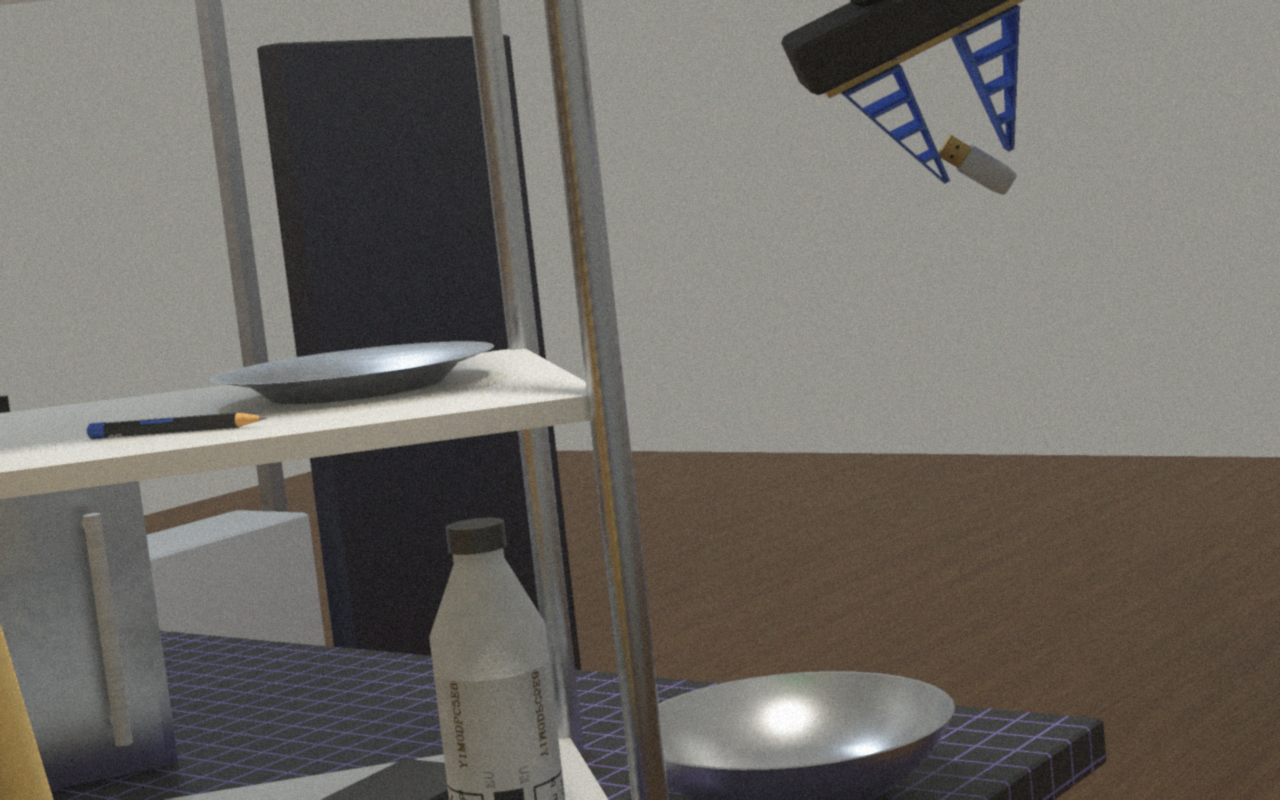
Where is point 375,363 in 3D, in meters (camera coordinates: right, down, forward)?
(-0.154, -0.021, 1.185)

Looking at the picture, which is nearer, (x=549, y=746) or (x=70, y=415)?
(x=549, y=746)

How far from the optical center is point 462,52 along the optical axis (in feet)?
11.246

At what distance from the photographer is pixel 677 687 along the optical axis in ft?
4.721

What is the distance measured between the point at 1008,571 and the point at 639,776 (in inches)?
138.26

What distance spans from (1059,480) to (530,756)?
178.30 inches

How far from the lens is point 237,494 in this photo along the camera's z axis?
671.2 centimetres

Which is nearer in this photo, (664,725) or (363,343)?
(664,725)

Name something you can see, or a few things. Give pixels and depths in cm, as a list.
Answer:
- plug [978,165]: 98.3 cm
- bottle [493,676]: 102.7 cm

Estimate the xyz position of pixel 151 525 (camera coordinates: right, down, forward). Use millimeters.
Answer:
(-1508, 387, 6273)

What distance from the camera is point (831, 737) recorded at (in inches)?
48.69

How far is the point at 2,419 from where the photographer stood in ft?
3.877

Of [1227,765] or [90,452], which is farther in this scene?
[1227,765]

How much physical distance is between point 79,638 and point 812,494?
433.8cm

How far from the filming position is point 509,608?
40.73 inches

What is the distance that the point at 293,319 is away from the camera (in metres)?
3.183

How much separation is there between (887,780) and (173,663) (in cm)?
76.8

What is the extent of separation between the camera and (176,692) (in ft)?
5.182
